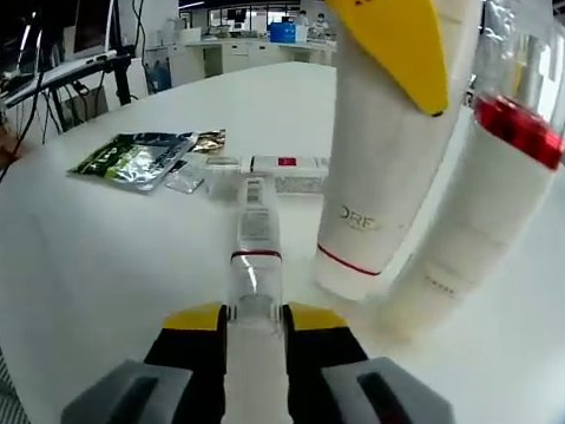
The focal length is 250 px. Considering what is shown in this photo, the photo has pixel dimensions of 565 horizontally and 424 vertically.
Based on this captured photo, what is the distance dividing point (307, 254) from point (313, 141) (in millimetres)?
183

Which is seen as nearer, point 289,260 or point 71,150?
point 289,260

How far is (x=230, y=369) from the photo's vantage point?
4.20 inches

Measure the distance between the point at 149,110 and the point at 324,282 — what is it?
45.1cm

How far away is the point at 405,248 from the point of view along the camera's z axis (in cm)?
17.6

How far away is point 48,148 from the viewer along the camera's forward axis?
28.8 cm

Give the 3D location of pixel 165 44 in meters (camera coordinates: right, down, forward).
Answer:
(-1.685, -2.491, 2.764)

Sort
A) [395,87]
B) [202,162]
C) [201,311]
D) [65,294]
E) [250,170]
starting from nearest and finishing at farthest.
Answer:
[395,87]
[201,311]
[65,294]
[250,170]
[202,162]

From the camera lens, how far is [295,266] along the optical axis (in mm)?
161

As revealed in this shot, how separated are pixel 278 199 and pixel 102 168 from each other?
0.708 feet

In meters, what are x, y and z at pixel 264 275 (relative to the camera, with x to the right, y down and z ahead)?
(-0.009, 0.032, 0.123)

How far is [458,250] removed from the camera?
0.080m

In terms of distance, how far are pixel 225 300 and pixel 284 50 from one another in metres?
2.707

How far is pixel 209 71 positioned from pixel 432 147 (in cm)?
394.7

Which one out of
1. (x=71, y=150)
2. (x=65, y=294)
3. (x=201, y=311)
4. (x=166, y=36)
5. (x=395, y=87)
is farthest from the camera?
(x=166, y=36)

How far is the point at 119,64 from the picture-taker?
40.3 cm

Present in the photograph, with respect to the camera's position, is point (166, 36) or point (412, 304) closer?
point (412, 304)

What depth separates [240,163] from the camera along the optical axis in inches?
8.09

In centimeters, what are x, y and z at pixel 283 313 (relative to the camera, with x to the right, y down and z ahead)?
(0.1, 4.7, 10.9)

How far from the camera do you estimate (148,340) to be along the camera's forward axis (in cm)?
11.0

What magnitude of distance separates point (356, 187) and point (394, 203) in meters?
0.017

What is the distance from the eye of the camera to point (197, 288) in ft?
0.466

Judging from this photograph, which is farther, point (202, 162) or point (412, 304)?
point (202, 162)
